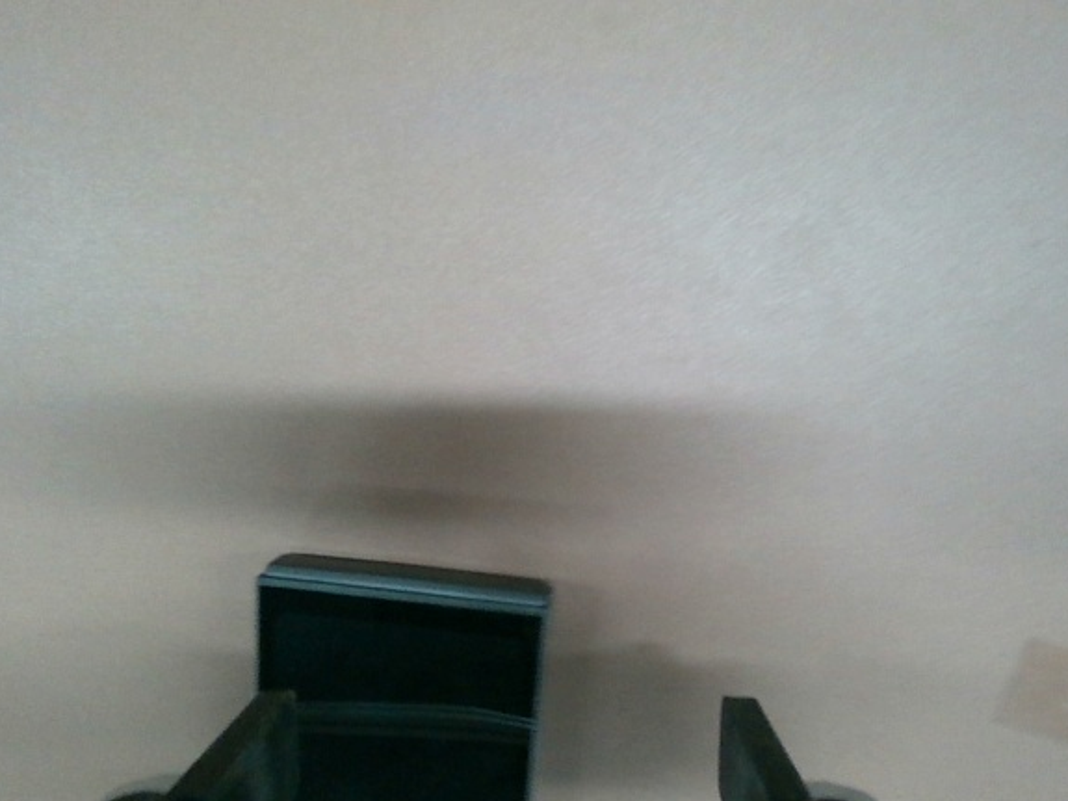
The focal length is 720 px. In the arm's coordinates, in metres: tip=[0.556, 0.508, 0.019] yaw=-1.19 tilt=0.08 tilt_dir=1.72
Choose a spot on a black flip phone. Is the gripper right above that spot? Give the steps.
Black flip phone: at (411, 664)
Where the gripper would land: (519, 695)
Error right in the picture ≈ -0.025 m
Error up in the picture ≈ 0.007 m
Picture right, in the arm's axes = (cos(yaw), sin(yaw)) = (cos(-1.19), sin(-1.19)) = (0.372, -0.928)
Picture up, in the arm's axes = (-sin(yaw), cos(yaw)) = (0.928, 0.372)
Move = error right × picture right + error up × picture up = -0.025 × (0.372, -0.928) + 0.007 × (0.928, 0.372) = (-0.003, 0.026) m
Target = tip + move = (0.556, 0.508) + (-0.003, 0.026) = (0.553, 0.534) m
Length of the move = √((-0.003)² + 0.026²) = 0.026 m
Lined up (within 0.02 m)? 0.026 ≥ 0.02, so no
